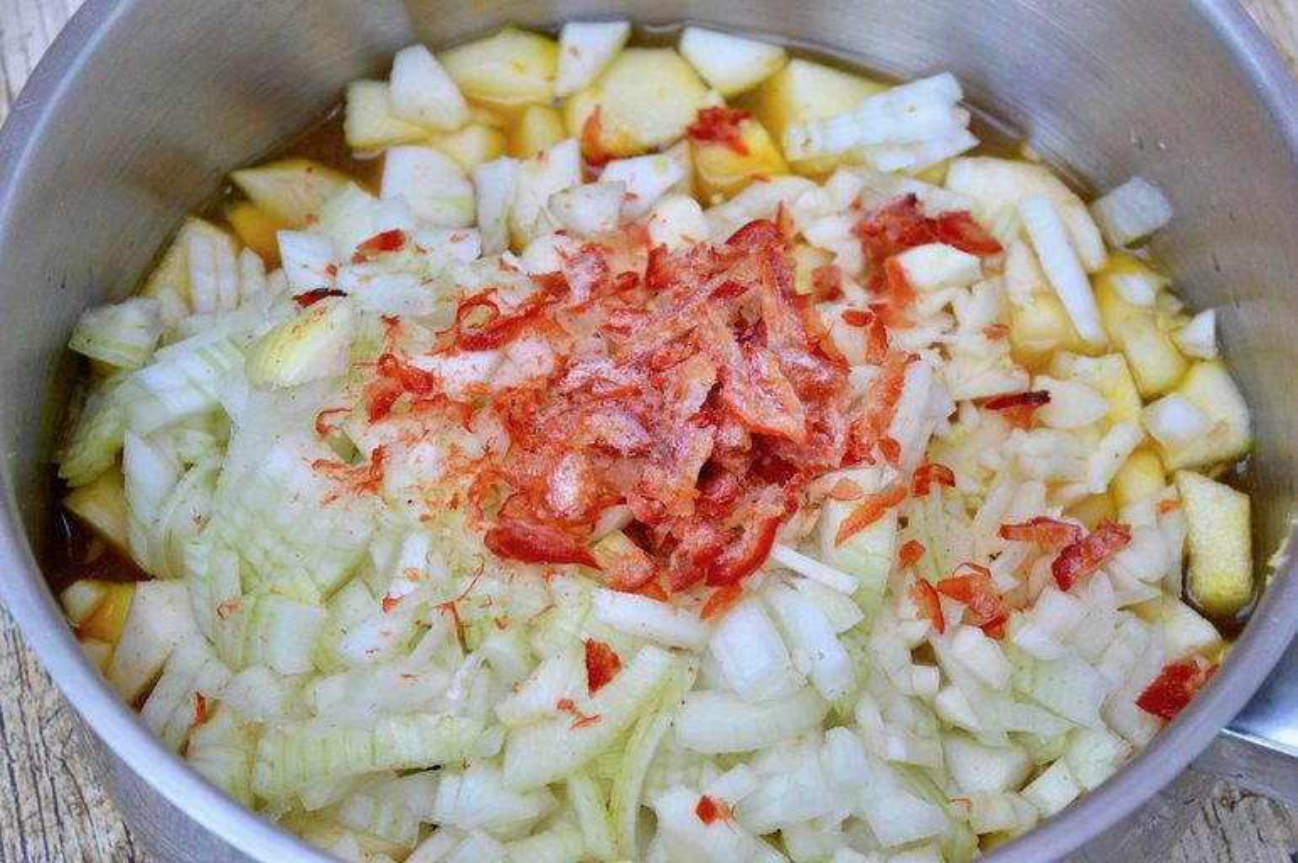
(1) Give me the depth of the diced apple chunk seen at (1217,543). In inches, please. Round it. Don't use digits.
Solution: Thirteen inches.
(2) Estimate the distance that separates the diced apple chunk seen at (1217,543) and the diced onion piece seen at (1062,265). In inches, please. Round it. Don't use digits.
Solution: Two inches.
(3) Give me the depth of the diced onion piece seen at (1062,265). In inches, please. Round it. Don't use digits.
Solution: Fourteen inches.
(4) Let me know the length of the diced onion piece seen at (1062,265). In inches, please. Round it. Don't use digits.
Solution: One inch.
